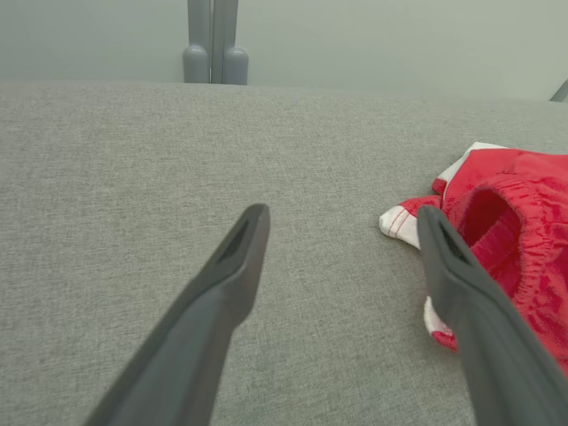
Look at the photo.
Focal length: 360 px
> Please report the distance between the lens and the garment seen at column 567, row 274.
Approximately 0.160 m
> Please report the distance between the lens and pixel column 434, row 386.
Approximately 0.188 m
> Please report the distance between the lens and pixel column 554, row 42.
Approximately 0.764 m
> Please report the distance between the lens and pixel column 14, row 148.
Approximately 0.246 m
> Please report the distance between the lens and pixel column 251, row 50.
Approximately 0.622 m
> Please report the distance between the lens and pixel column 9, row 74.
Approximately 0.560 m
